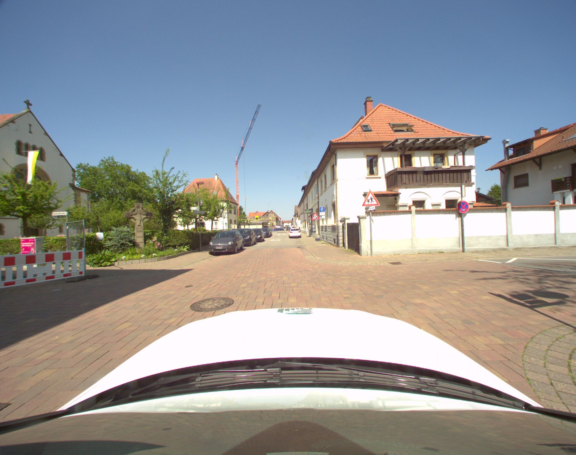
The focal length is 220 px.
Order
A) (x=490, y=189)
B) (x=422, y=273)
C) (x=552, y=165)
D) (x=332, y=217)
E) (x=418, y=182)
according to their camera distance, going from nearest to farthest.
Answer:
1. (x=422, y=273)
2. (x=418, y=182)
3. (x=332, y=217)
4. (x=552, y=165)
5. (x=490, y=189)

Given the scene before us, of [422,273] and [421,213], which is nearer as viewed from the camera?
[422,273]

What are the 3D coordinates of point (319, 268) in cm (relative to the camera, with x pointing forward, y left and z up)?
(759, -96, -149)

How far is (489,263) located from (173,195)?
1508 cm

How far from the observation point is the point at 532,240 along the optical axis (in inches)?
403

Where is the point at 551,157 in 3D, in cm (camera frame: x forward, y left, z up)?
(1879, -2262, 589)

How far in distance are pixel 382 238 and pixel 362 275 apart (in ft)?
14.5

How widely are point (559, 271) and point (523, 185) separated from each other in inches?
884

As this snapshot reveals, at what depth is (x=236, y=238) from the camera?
1421cm

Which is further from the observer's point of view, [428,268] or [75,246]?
[75,246]

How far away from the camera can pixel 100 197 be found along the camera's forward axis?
171ft

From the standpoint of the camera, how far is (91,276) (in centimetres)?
781

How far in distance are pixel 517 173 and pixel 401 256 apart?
73.9ft

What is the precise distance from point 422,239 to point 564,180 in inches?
681

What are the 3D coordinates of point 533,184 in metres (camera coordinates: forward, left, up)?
(20.28, -22.68, 3.87)

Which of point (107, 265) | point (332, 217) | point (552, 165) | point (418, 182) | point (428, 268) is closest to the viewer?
point (428, 268)

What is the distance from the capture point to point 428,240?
10137mm

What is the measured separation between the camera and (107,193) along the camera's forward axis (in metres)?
49.8

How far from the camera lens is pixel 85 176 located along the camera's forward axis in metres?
52.8

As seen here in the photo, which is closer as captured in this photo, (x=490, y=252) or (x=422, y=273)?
(x=422, y=273)

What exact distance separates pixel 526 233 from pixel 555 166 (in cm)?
1524

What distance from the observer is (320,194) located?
2137 centimetres

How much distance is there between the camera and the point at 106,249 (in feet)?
38.4
